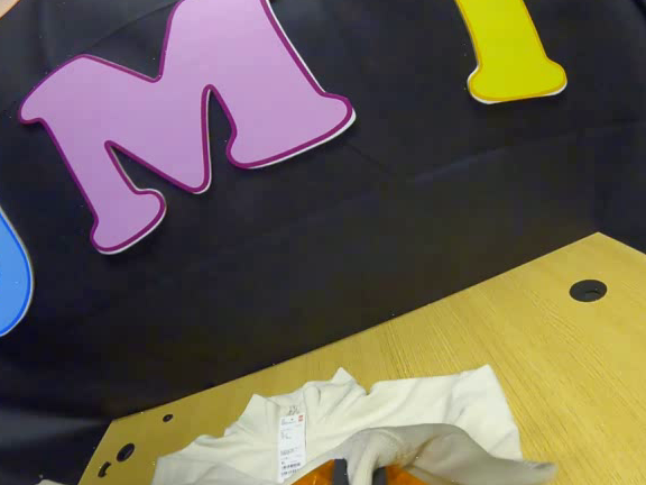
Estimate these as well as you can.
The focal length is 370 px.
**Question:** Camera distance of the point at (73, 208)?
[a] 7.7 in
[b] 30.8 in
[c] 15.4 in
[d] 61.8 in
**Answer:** [c]

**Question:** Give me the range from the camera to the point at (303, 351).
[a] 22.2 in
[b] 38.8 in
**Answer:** [a]

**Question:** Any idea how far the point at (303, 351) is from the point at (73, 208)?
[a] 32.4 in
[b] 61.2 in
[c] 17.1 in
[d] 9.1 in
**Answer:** [c]

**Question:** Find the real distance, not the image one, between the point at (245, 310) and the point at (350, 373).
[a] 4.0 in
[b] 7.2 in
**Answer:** [b]

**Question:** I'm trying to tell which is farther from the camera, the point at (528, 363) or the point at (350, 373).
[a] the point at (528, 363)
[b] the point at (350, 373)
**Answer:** [b]

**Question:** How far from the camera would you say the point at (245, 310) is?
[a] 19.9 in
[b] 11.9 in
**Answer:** [a]

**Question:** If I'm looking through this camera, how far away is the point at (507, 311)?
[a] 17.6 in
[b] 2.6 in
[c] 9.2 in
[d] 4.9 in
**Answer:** [a]

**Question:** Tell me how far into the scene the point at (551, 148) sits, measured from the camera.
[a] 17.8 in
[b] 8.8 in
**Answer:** [a]

